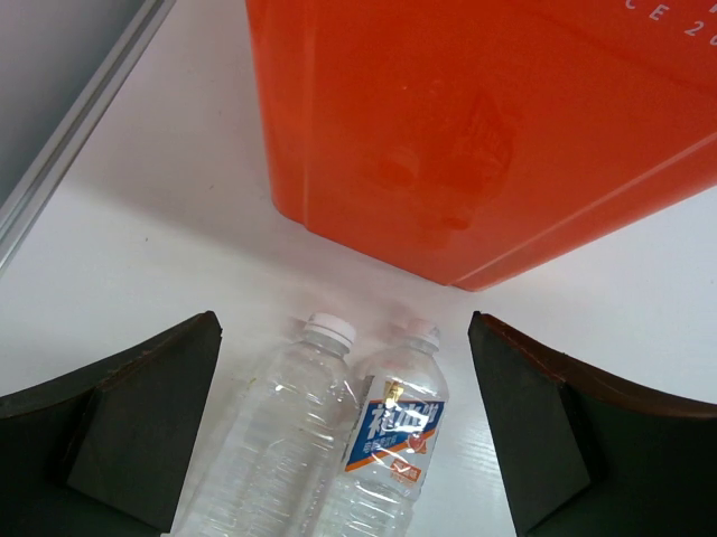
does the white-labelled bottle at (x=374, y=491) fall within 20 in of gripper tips Yes.
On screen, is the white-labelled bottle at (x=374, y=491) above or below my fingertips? Below.
